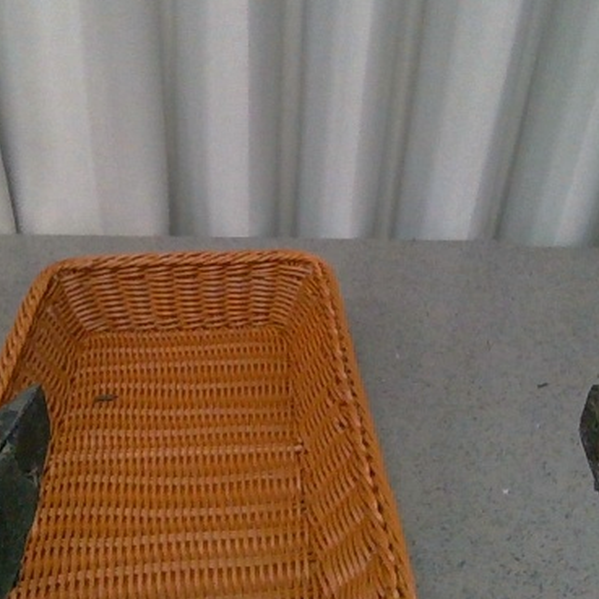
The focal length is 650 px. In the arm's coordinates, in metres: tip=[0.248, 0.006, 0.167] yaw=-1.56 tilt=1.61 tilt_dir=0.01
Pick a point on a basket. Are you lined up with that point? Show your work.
Basket: at (218, 499)
Going straight down, the gripper lands: below the image
Gap right in the image ≈ -0.032 m
Gap up in the image ≈ 0.204 m
Image right, in the arm's axes = (cos(yaw), sin(yaw)) = (cos(-1.56), sin(-1.56)) = (0.011, -1.000)
Image up, in the arm's axes = (-sin(yaw), cos(yaw)) = (1.000, 0.011)
Move = gap right × image right + gap up × image up = -0.032 × (0.011, -1.000) + 0.204 × (1.000, 0.011) = (0.204, 0.034) m
Target = tip + move = (0.248, 0.006) + (0.204, 0.034) = (0.452, 0.040) m
Length of the move = √(0.204² + 0.034²) = 0.207 m
Lined up (within 0.02 m)? 0.207 ≥ 0.02, so no
